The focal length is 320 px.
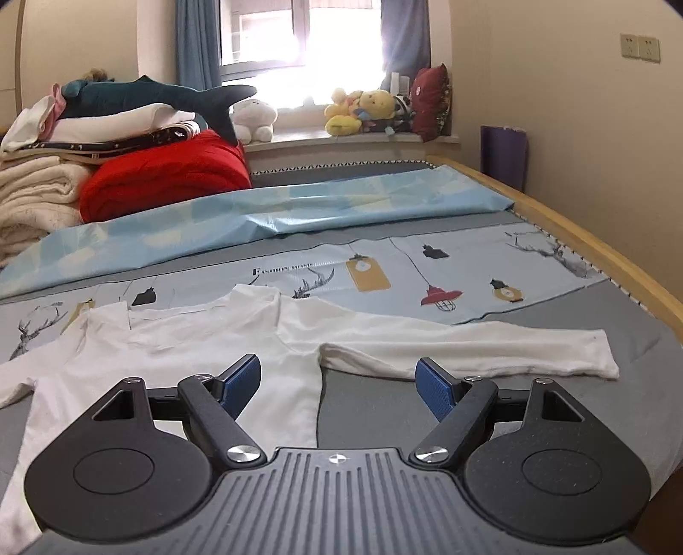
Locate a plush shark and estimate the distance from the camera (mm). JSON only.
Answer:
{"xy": [148, 95], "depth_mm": 814}

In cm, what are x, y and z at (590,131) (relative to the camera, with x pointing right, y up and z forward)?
(91.3, 56.3, 78.3)

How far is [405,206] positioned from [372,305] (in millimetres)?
441

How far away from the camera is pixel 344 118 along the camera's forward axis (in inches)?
51.20

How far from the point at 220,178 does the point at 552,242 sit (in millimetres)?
917

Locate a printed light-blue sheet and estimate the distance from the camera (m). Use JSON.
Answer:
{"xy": [427, 273], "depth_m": 0.587}

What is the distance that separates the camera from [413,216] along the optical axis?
0.81 m

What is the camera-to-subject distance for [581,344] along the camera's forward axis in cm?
37.1

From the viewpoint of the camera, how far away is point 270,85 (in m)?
1.85

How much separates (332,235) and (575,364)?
0.58 m

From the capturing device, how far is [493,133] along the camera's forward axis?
44.45 inches

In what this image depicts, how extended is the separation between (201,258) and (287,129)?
1.25 meters

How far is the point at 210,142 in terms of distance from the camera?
0.88 m

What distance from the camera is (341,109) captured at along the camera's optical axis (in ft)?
4.49

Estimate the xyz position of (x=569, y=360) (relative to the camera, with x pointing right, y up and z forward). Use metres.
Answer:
(0.323, -0.102, 0.353)

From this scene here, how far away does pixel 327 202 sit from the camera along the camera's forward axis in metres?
0.88

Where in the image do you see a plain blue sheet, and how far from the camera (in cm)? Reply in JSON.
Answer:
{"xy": [255, 217], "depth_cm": 78.5}

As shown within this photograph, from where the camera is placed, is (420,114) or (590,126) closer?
(590,126)

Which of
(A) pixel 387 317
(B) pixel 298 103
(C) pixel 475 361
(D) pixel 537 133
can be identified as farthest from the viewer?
(B) pixel 298 103

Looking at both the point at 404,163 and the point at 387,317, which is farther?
the point at 404,163
